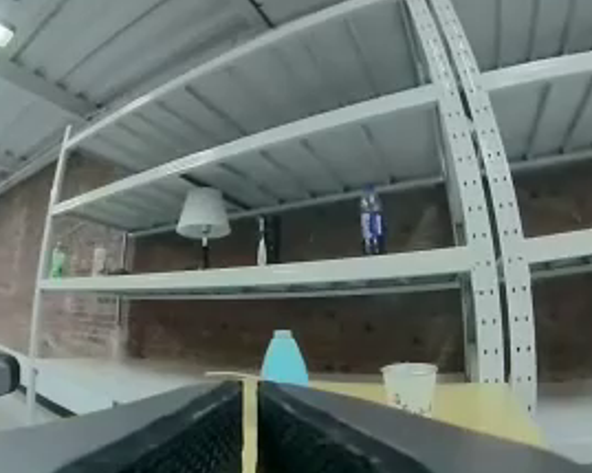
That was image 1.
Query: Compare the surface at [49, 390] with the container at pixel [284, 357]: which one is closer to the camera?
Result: container at pixel [284, 357]
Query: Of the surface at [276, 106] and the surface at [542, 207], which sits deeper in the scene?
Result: surface at [276, 106]
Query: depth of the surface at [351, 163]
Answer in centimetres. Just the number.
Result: 122
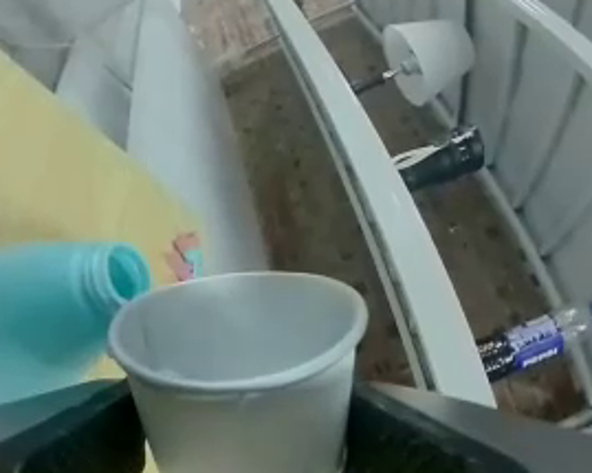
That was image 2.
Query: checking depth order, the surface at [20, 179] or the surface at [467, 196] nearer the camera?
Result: surface at [20, 179]
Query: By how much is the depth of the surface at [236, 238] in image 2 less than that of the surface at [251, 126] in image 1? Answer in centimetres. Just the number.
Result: 67
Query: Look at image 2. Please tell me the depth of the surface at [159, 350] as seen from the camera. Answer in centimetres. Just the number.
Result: 9
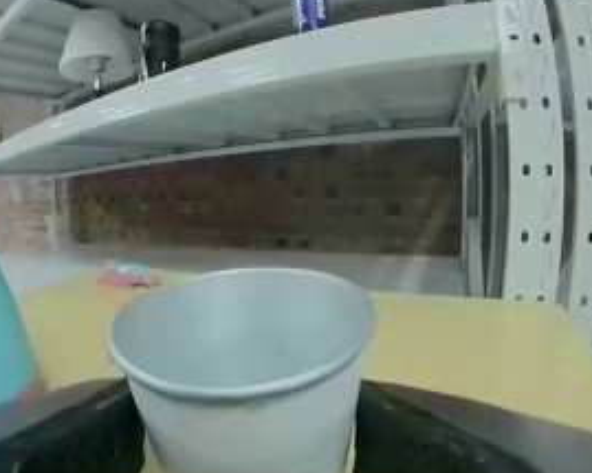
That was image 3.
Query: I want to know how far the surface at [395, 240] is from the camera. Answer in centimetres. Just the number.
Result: 95
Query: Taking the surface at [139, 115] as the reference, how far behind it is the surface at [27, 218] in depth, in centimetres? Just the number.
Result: 143
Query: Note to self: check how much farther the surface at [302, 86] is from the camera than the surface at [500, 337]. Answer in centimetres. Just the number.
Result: 12
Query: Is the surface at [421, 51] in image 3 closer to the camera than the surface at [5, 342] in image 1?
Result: Yes.
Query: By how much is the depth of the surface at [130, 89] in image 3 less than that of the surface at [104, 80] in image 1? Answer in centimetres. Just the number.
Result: 199
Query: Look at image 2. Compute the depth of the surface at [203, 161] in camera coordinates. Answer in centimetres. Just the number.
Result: 95
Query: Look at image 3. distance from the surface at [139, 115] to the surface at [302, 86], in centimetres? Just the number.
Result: 25
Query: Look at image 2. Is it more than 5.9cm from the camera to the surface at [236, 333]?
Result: Yes.
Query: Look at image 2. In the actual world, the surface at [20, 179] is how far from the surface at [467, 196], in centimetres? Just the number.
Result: 114
